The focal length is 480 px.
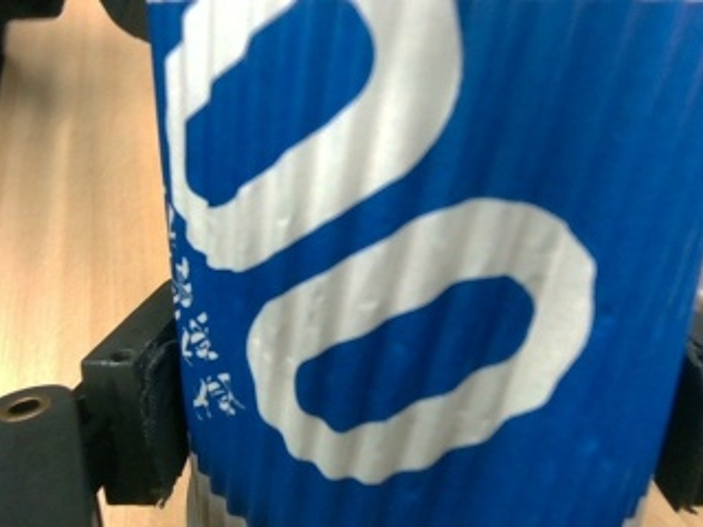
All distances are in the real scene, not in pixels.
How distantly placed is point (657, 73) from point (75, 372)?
0.217 meters

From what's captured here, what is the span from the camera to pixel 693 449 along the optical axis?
6.7 cm

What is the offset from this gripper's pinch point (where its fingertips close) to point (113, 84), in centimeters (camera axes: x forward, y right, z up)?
(19.7, -16.5, 12.2)

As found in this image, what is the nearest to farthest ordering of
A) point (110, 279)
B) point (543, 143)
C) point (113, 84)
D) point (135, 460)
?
1. point (543, 143)
2. point (135, 460)
3. point (110, 279)
4. point (113, 84)

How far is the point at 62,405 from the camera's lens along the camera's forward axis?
63 millimetres

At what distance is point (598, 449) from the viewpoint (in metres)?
0.055

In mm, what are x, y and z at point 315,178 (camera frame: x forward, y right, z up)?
(47, -4, 8)

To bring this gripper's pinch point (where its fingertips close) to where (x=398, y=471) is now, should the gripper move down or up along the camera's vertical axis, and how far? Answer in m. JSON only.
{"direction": "down", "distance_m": 0.018}

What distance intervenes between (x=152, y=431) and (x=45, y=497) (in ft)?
0.063

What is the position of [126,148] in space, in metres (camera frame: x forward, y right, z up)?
(0.276, -0.130, 0.066)

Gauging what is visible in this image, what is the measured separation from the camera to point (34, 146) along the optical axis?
27.3cm

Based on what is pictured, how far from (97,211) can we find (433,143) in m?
0.246

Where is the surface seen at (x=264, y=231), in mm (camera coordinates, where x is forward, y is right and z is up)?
(51, -9, 3)

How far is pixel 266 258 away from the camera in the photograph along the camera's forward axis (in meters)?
0.051

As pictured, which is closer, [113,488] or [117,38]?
[113,488]

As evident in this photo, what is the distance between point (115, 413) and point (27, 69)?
341mm

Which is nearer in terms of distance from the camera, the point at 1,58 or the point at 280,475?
the point at 280,475

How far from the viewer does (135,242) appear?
0.236m

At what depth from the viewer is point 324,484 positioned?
0.059 metres

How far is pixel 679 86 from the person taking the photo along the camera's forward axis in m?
0.041

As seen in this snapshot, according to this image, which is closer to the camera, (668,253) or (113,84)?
(668,253)

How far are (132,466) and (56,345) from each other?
0.162 m

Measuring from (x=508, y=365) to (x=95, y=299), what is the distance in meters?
0.211

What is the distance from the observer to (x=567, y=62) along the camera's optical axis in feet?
0.130

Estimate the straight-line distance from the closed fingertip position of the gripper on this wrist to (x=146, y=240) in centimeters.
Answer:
16.9

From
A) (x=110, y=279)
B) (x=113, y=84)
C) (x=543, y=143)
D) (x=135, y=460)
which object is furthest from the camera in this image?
(x=113, y=84)

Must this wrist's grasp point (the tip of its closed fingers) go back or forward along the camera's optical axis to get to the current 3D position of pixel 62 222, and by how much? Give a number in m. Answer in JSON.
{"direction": "forward", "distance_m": 0.130}
